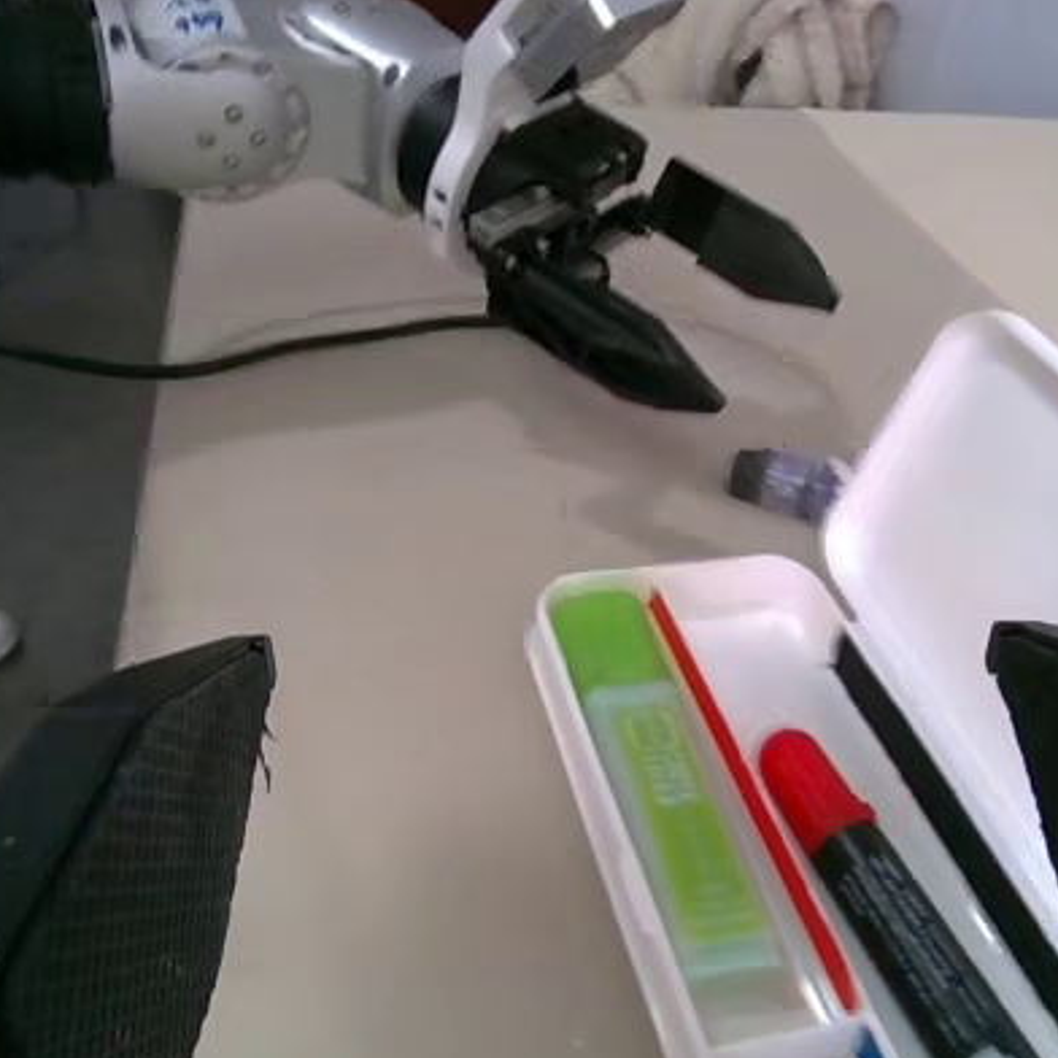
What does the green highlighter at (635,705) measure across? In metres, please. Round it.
0.02 m.
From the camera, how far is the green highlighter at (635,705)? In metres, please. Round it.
0.28 m.
